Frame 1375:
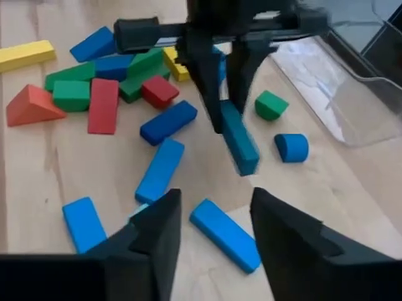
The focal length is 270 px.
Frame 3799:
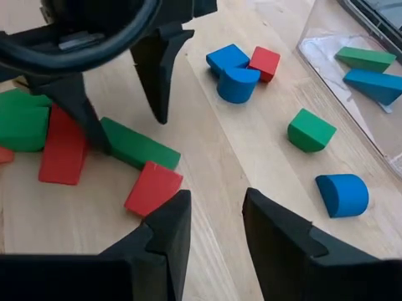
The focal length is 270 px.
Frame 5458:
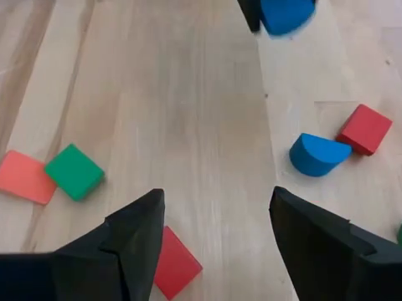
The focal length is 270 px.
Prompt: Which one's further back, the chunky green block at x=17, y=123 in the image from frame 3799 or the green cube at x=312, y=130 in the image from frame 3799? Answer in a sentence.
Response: Between the chunky green block at x=17, y=123 in the image from frame 3799 and the green cube at x=312, y=130 in the image from frame 3799, the one lying at greater depth is the green cube.

